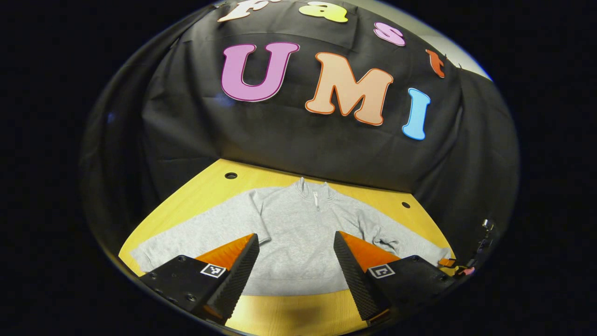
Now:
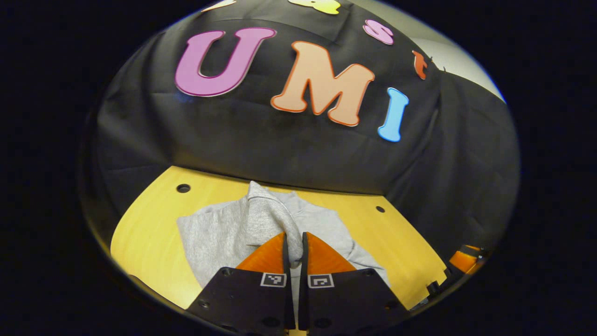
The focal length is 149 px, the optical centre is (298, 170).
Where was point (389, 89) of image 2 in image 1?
[409, 90]
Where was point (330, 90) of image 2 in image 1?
[354, 94]
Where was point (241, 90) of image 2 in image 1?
[279, 96]
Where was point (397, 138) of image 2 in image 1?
[422, 136]
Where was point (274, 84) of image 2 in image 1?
[306, 91]
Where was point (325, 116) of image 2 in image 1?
[352, 117]
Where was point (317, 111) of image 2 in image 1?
[344, 112]
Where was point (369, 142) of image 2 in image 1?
[394, 140]
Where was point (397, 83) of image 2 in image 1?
[417, 83]
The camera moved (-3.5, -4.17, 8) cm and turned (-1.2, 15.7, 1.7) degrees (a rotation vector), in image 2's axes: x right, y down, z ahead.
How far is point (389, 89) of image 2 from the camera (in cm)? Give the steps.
Same point in image 1: (409, 90)
Lens distortion: too large to triangulate
Depth by eye: about 42.1 cm
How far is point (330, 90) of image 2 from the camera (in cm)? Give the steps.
Same point in image 1: (354, 94)
Lens distortion: too large to triangulate
Depth by eye: about 40.8 cm
